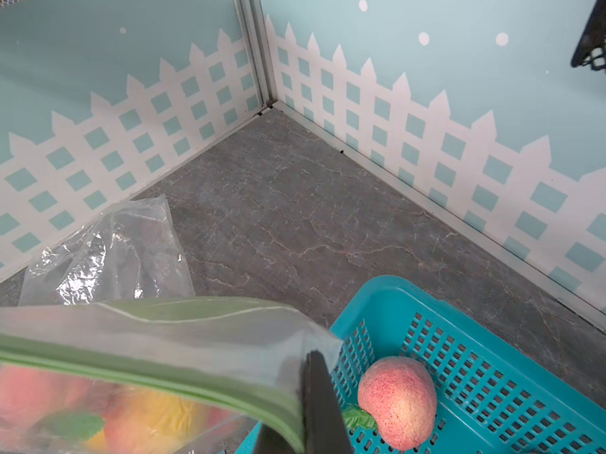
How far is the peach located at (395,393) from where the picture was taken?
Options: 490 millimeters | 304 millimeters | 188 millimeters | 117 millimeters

304 millimeters

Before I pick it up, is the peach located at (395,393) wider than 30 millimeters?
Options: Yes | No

Yes

